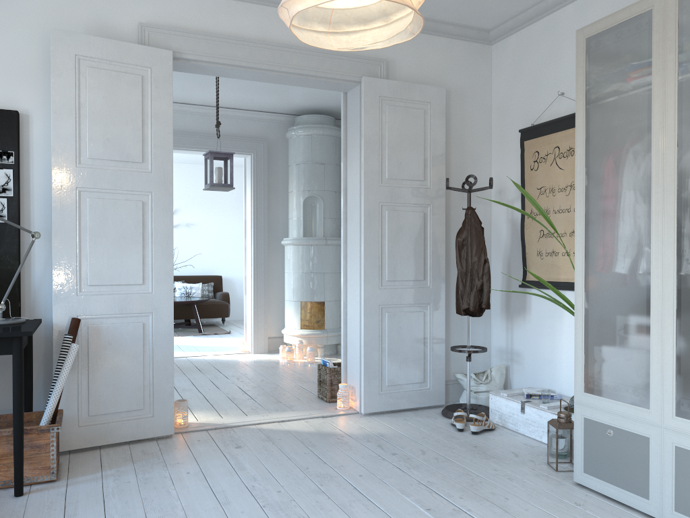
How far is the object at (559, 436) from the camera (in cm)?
311.9
